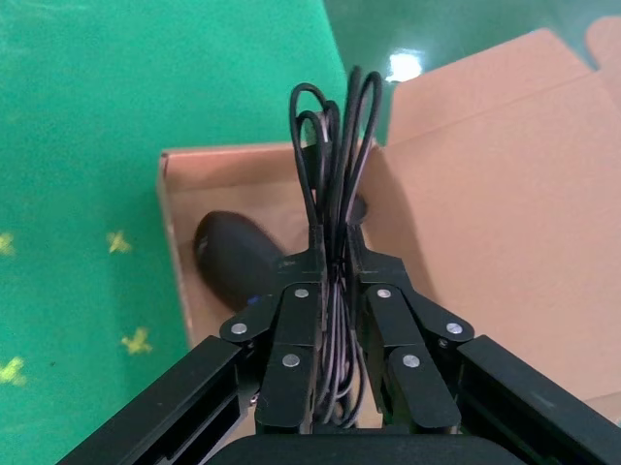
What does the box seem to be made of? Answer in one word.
Cardboard
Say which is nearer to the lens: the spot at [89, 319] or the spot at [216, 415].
That would be the spot at [216, 415].
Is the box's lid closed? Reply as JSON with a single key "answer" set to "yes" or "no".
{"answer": "no"}
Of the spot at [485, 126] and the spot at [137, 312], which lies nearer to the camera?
The closer one is the spot at [137, 312].
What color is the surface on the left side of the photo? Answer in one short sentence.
The surface is green.
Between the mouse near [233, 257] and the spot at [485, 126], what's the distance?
roughly 9.2 in
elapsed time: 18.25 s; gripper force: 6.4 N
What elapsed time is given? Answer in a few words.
18.25 s
